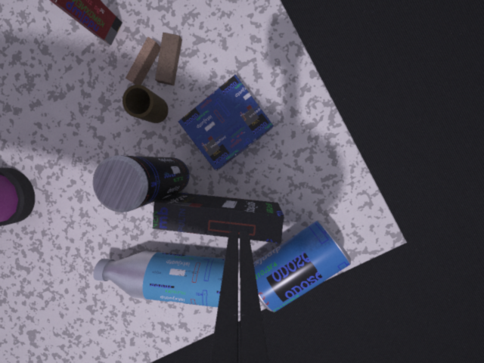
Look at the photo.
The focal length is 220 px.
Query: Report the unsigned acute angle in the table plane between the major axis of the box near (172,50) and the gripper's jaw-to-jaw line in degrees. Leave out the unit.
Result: 78
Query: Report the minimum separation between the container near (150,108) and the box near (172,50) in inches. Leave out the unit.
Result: 0.8
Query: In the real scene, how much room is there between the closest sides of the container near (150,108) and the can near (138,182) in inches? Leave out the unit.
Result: 2.1
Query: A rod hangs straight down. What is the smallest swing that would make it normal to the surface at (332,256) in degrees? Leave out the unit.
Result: 2
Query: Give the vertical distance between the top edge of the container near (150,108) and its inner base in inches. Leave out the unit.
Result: 1.8
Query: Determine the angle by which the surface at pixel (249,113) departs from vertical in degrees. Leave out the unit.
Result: 90
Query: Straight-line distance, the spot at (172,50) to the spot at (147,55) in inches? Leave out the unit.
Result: 1.4
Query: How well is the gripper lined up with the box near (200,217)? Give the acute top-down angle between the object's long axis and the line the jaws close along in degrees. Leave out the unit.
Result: 5
